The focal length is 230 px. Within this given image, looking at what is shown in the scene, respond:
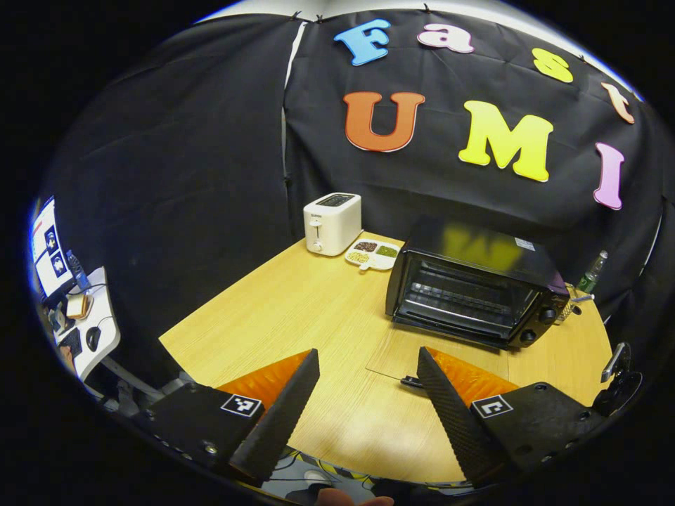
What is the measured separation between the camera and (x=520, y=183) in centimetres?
52.3

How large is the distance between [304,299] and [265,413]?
0.44 metres

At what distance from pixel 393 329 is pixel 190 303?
0.85 meters

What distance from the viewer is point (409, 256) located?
13.68 inches

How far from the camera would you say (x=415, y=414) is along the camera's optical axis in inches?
9.44

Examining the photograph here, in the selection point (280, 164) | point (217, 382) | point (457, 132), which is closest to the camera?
point (217, 382)

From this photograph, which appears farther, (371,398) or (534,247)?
(534,247)

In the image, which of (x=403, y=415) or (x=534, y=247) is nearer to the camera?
(x=403, y=415)

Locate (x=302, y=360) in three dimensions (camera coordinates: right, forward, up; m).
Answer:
(-0.025, 0.128, -0.077)

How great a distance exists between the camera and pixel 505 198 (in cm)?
57.5

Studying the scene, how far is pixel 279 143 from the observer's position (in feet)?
2.67

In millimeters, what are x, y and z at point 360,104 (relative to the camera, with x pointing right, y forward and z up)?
(55, 668, 634)

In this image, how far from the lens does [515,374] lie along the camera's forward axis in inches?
10.09

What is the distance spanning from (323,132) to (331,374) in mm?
884

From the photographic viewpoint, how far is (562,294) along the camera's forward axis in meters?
0.21

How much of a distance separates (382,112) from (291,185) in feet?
1.68

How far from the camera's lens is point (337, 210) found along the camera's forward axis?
0.60 metres

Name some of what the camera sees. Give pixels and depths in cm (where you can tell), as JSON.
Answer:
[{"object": "monitor", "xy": [49, 246]}, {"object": "black electric oven", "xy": [474, 288]}, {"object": "white toaster", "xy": [332, 223], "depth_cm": 60.0}]
